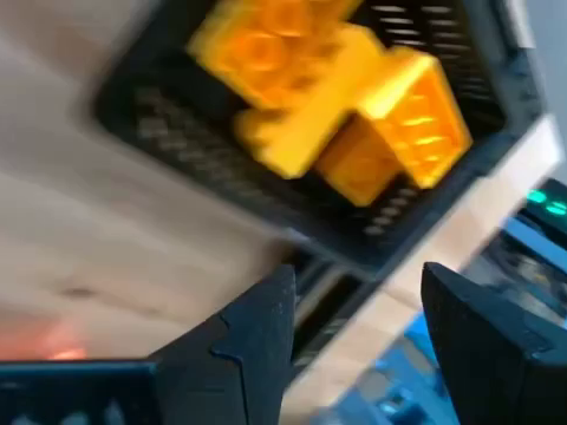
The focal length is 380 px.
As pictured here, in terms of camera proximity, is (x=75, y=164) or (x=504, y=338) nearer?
(x=504, y=338)

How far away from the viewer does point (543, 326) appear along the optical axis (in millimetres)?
64

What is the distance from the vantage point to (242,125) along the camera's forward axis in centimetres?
17.1

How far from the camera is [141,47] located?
0.111 metres

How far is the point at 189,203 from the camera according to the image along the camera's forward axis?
194mm

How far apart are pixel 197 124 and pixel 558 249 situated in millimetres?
1186

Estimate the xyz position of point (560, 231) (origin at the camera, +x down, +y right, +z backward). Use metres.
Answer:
(0.076, 1.084, -1.382)

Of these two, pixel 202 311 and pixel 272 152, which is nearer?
pixel 272 152

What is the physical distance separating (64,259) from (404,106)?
0.163 metres

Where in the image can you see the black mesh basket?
(331, 255)

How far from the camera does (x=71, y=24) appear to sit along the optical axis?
5.41 inches

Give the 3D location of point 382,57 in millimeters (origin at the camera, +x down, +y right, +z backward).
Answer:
(-64, 40, -153)

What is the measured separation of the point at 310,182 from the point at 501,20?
0.430ft

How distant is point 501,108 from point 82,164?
189mm

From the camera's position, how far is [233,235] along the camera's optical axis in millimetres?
215

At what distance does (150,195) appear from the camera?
0.599 feet

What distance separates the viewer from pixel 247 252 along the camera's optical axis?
226 mm

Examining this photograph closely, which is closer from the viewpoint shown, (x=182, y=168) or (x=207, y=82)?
(x=182, y=168)
